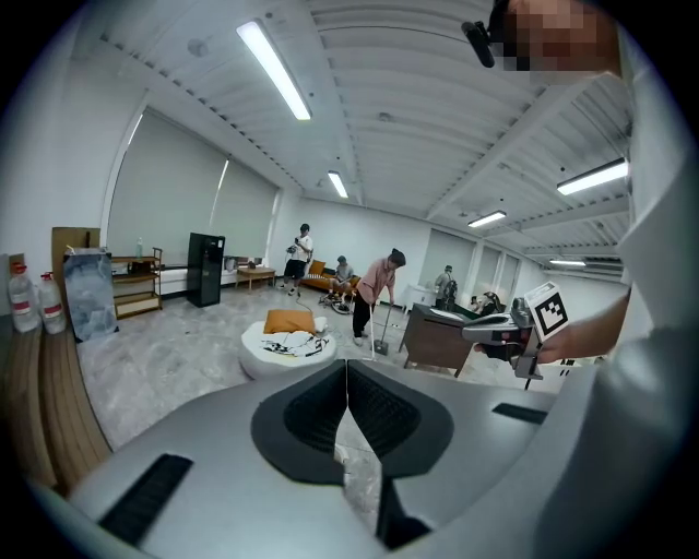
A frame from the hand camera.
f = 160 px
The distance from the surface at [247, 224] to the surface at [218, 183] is 3.6 ft.
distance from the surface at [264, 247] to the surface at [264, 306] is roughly 6.6 ft
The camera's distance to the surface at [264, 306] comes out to 8.7 ft.
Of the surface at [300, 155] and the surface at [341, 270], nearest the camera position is the surface at [300, 155].
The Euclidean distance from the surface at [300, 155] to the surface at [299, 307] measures 9.7 ft.
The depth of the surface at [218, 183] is 7.4 ft.
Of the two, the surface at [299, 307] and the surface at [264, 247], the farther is the surface at [264, 247].
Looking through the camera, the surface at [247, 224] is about 10.6 ft away.
